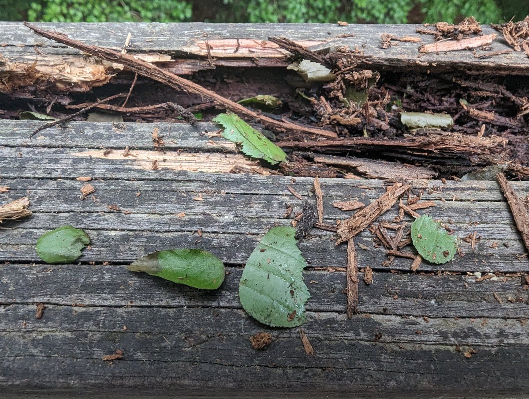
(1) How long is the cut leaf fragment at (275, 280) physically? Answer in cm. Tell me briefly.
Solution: Around 3.4 centimetres long.
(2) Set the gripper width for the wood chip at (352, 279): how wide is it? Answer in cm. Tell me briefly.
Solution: About 0.4 centimetres, judging by the image.
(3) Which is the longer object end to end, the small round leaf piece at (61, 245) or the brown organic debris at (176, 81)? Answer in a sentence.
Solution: The brown organic debris wins.
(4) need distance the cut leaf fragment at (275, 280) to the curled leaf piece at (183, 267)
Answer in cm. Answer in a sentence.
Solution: I get 3.2 centimetres.
